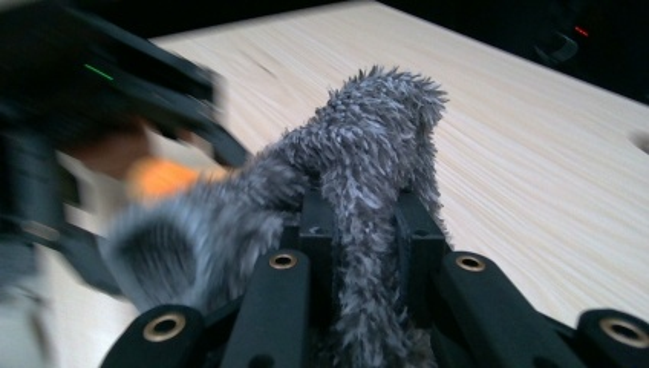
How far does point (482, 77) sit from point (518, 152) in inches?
6.44

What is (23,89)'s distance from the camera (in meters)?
0.136

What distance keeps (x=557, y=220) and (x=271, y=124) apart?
27.1 centimetres

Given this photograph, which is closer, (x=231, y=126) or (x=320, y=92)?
(x=231, y=126)

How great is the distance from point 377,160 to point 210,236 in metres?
0.050

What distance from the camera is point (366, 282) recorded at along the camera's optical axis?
0.077 m

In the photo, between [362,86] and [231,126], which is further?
[231,126]

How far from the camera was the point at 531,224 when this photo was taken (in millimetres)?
257

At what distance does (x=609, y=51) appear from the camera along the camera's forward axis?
1.439 meters

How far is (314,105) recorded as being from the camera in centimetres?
38.0

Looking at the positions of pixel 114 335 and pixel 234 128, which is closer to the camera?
pixel 114 335

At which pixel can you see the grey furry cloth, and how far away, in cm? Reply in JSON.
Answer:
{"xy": [366, 146], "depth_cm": 8.7}

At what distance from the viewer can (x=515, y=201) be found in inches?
10.82

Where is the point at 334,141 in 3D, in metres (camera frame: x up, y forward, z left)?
(0.011, 0.089, -0.003)

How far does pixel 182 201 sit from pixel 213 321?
1.85 inches

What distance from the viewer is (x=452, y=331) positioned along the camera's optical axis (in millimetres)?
62

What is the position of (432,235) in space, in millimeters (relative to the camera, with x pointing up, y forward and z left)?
(-11, 74, -24)

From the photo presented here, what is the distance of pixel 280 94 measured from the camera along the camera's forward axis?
396 mm
